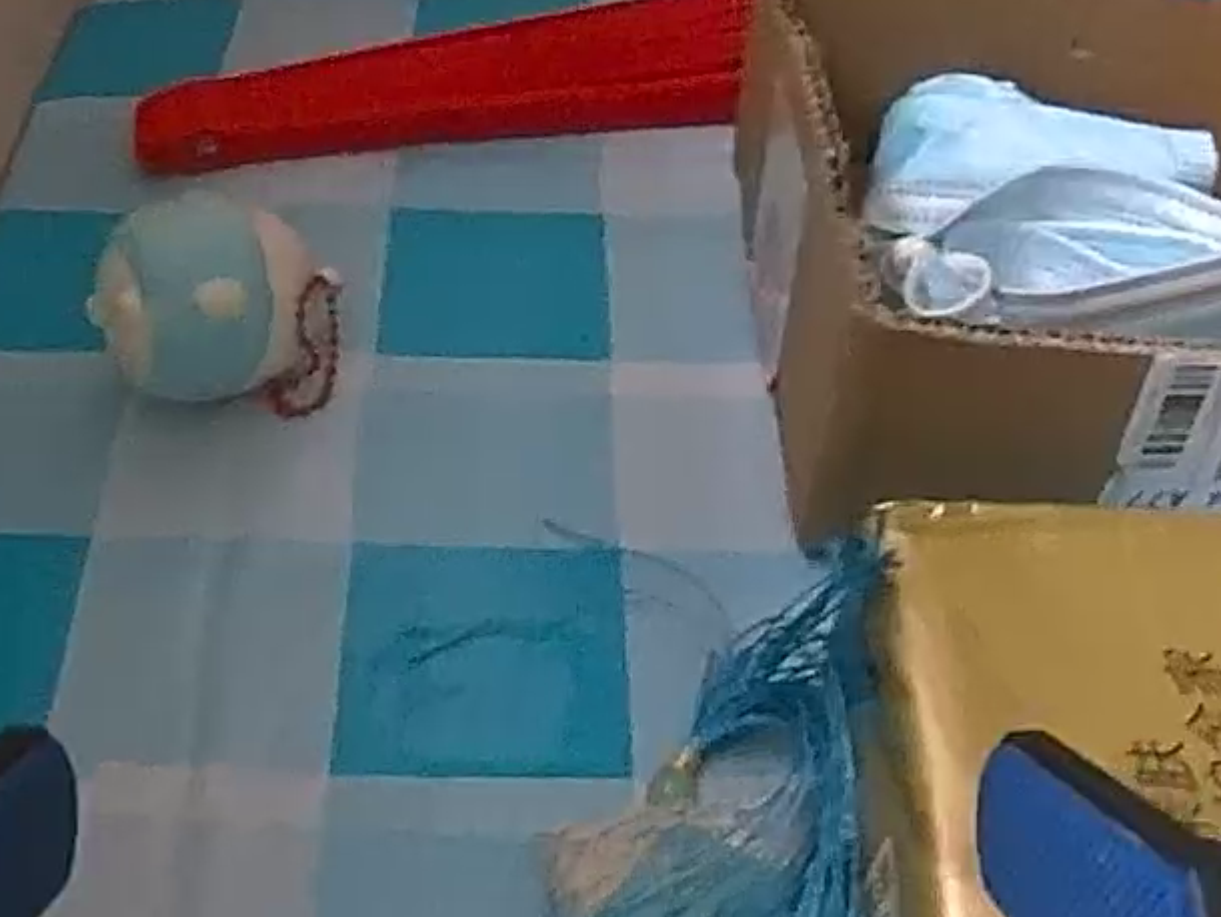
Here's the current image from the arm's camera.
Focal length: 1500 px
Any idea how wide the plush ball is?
45 mm
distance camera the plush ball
305 mm
